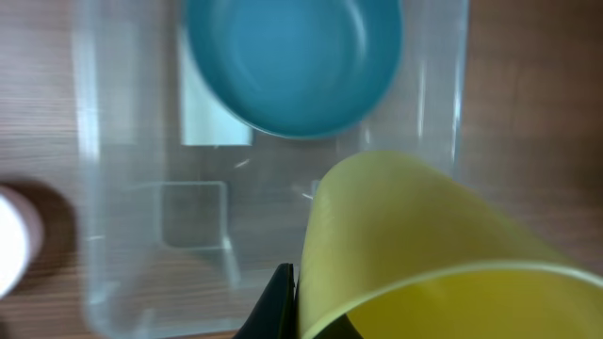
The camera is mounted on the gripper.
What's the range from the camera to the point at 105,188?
about 311 millimeters
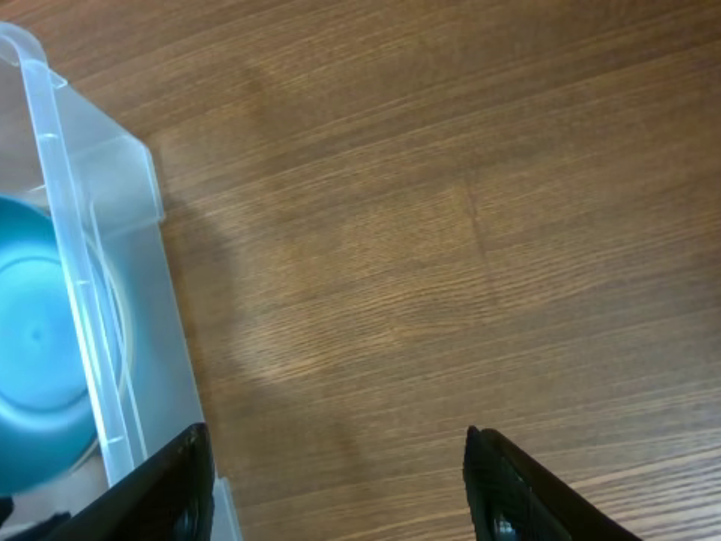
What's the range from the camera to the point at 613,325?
about 330 millimeters
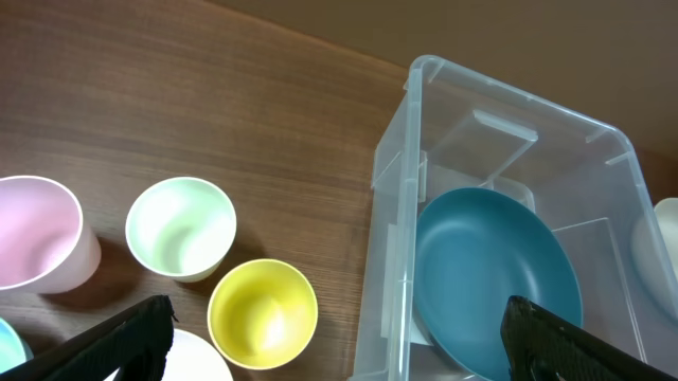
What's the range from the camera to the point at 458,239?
about 392 millimeters
